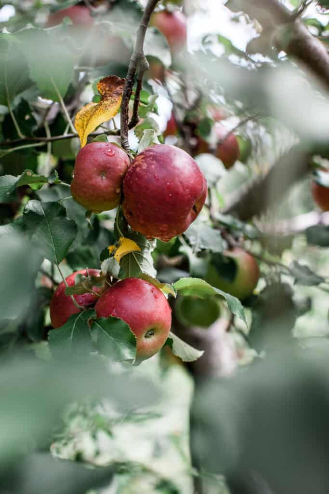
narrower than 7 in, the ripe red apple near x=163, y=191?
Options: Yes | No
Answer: Yes
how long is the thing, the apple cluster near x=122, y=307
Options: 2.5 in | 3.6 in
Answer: 3.6 in
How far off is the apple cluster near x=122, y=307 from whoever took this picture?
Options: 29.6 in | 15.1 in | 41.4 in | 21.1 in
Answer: 21.1 in
